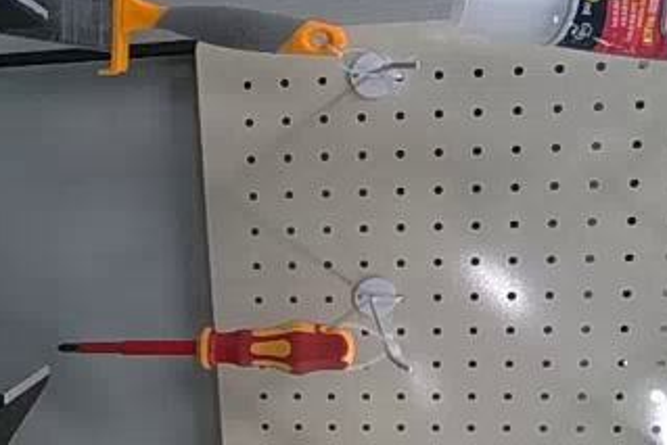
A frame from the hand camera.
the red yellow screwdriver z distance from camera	28cm
